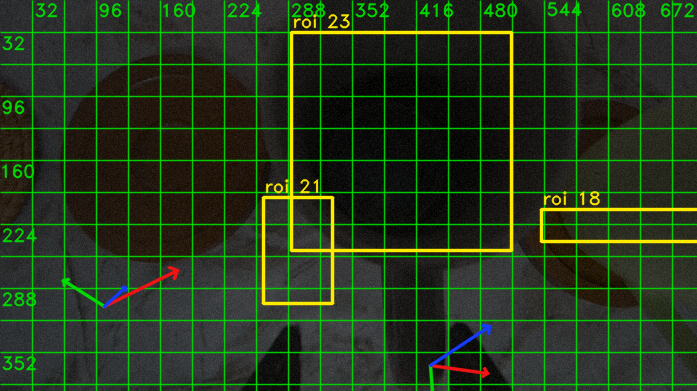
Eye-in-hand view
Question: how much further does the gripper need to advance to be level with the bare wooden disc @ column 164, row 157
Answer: Around 0.112 m.

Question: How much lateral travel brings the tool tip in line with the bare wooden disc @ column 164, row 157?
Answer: 0.115 m to the left.

